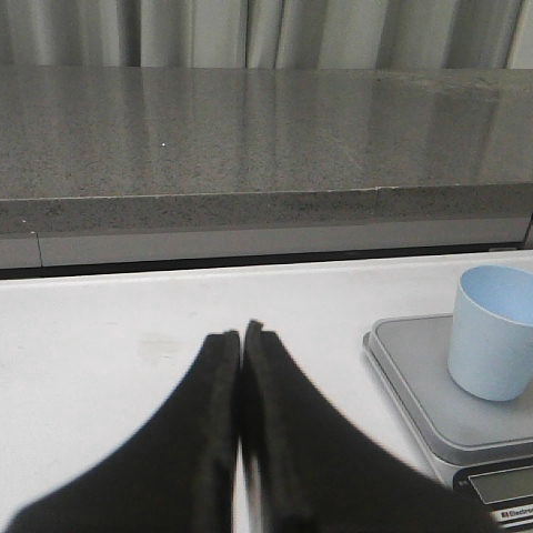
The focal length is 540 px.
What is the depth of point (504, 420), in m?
0.401
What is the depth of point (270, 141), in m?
0.736
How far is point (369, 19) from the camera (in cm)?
115.4
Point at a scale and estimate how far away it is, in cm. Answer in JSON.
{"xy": [520, 455], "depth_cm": 39.0}
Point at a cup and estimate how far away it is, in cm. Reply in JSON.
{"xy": [514, 344], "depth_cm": 38.0}
